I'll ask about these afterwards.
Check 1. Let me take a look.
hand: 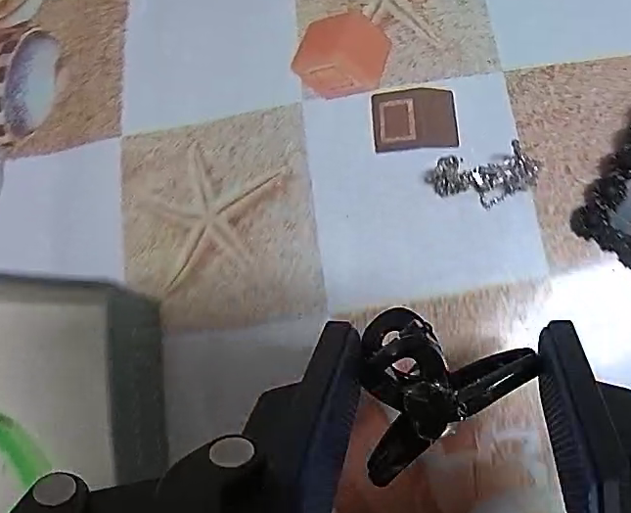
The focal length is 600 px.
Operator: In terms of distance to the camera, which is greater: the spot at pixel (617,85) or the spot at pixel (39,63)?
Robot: spot at pixel (39,63)
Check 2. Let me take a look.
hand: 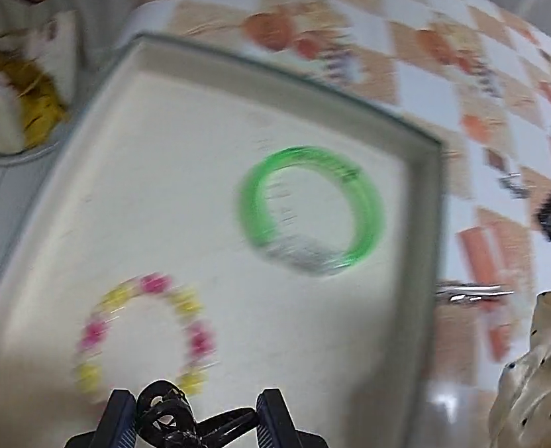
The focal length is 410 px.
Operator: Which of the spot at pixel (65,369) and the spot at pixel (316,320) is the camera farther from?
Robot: spot at pixel (316,320)
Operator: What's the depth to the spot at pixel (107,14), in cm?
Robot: 77.4
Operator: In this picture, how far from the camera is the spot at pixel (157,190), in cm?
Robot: 22.7
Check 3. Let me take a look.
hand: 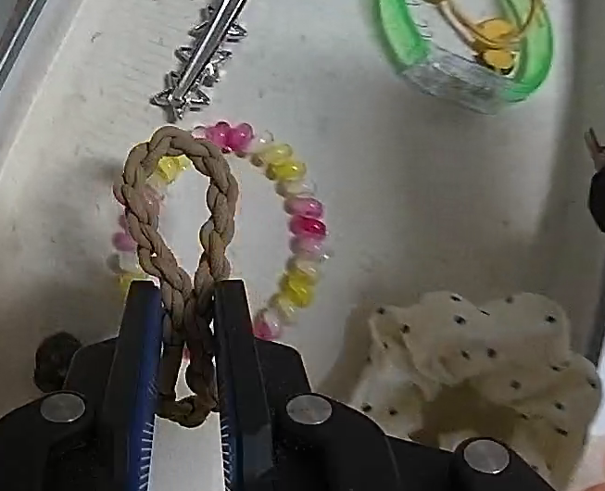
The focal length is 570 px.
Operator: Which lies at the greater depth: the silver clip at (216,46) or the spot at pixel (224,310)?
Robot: silver clip at (216,46)
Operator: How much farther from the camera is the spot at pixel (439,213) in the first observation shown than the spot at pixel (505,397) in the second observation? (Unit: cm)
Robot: 5.2
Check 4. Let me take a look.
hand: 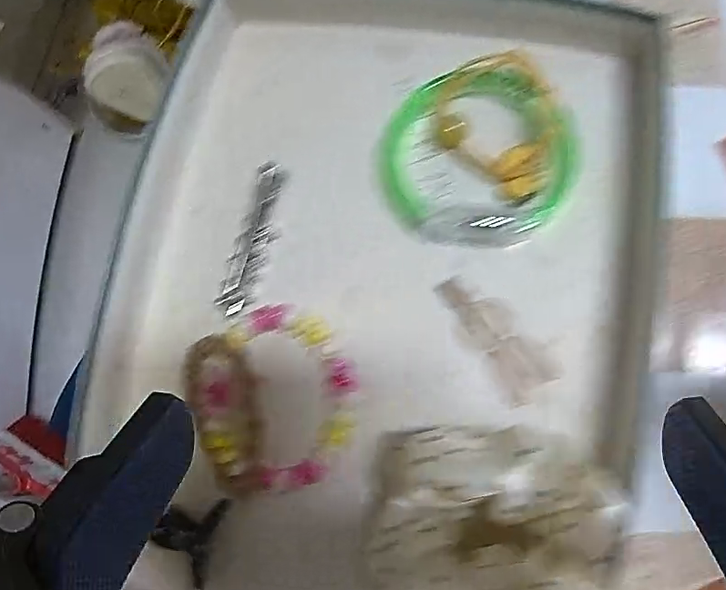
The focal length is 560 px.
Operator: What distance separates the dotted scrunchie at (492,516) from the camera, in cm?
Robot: 17.5
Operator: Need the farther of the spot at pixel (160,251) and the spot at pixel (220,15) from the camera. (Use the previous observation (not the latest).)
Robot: spot at pixel (220,15)
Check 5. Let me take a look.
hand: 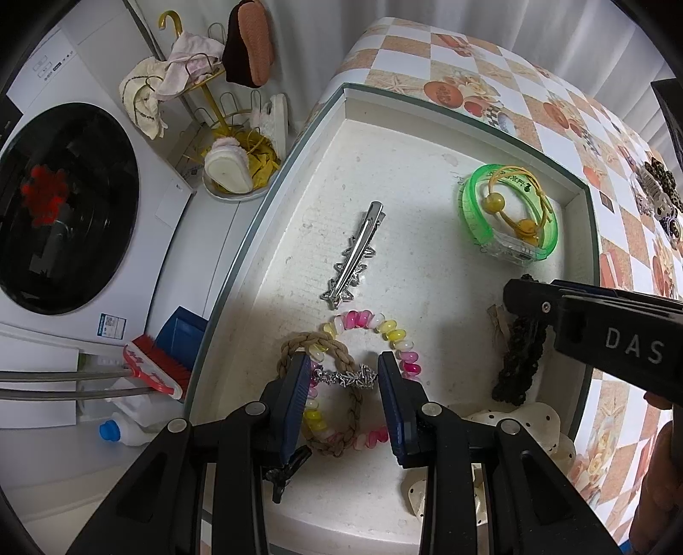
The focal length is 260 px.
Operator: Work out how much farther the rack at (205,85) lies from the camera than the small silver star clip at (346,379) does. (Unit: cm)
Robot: 35.5
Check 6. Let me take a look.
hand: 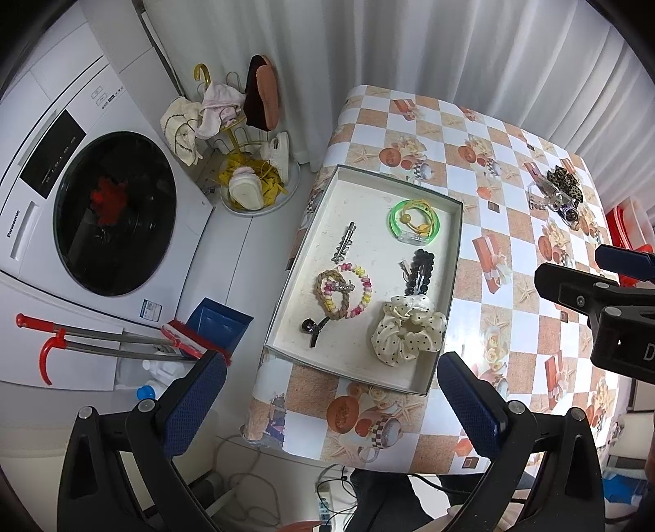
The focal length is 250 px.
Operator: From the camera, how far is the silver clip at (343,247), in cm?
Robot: 36.2
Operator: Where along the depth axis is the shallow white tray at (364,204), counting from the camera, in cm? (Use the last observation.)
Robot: 39.0
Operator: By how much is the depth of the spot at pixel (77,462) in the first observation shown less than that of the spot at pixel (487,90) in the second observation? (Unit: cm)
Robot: 18.9
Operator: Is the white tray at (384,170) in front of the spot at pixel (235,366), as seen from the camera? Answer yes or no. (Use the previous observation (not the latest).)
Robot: No
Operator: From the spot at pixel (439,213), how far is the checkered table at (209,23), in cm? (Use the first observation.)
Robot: 10.4
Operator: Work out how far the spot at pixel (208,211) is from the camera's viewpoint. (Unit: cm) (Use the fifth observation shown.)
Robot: 82.1
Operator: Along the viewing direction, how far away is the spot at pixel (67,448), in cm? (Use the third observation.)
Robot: 7.6
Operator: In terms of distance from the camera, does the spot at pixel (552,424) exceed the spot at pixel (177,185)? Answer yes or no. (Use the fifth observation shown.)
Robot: No
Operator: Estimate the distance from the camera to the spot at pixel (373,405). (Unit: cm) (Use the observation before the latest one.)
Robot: 13.1
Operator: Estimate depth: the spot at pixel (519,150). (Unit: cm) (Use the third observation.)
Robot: 21.8
